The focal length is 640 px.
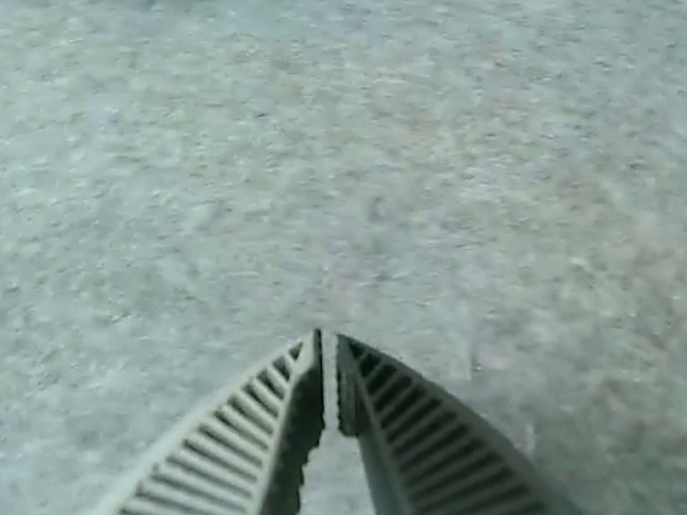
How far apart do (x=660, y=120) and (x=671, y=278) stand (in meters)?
0.085

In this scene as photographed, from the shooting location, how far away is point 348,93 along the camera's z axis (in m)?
0.315

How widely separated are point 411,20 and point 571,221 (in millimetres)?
148

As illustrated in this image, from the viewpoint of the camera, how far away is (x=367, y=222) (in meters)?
0.272

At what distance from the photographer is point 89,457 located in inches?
8.98

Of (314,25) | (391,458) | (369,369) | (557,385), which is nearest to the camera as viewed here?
(391,458)

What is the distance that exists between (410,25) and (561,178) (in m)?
0.124

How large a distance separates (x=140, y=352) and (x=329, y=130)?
13.0cm

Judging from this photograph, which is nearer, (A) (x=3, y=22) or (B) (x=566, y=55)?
(B) (x=566, y=55)

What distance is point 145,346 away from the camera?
249 mm

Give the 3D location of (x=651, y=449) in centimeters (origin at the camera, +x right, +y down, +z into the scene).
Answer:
(10.2, 6.4, 21.2)

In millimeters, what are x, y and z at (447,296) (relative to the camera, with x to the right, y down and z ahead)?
(40, 15, 250)

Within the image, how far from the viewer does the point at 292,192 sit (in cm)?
28.4

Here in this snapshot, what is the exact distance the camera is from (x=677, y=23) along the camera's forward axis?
1.062ft

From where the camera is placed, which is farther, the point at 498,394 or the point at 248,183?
the point at 248,183

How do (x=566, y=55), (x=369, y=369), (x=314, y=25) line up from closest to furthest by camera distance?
1. (x=369, y=369)
2. (x=566, y=55)
3. (x=314, y=25)

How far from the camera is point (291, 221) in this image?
276 millimetres

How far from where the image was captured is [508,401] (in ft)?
0.740

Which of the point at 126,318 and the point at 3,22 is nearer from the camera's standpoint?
the point at 126,318

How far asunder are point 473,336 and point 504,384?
0.021 m

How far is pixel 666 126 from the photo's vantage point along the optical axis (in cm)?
28.7

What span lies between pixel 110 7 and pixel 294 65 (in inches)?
4.67

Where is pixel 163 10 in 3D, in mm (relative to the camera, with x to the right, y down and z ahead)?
(-99, -137, 362)
